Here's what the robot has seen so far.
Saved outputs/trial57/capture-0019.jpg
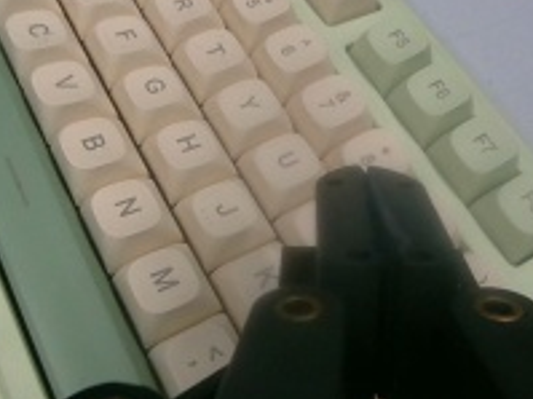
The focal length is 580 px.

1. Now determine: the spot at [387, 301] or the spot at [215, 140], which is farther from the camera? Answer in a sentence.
I'd go with the spot at [215, 140].
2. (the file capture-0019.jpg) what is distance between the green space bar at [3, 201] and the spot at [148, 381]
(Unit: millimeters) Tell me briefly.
Roughly 49 millimeters in a straight line.
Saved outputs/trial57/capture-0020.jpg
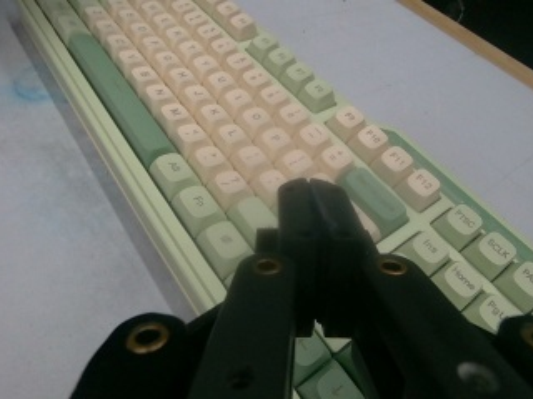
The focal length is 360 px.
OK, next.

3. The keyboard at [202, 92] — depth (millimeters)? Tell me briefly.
Roughly 212 millimeters from the viewpoint.
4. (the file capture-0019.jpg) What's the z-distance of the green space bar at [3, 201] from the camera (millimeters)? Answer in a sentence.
The depth is 129 millimeters.
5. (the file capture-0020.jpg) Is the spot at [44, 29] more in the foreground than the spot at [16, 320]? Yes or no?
no
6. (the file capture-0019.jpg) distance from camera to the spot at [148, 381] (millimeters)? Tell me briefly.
Approximately 116 millimeters.
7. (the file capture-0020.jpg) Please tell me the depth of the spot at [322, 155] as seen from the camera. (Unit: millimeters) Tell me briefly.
Around 190 millimeters.
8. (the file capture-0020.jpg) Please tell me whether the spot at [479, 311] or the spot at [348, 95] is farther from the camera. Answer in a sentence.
The spot at [348, 95] is deeper.
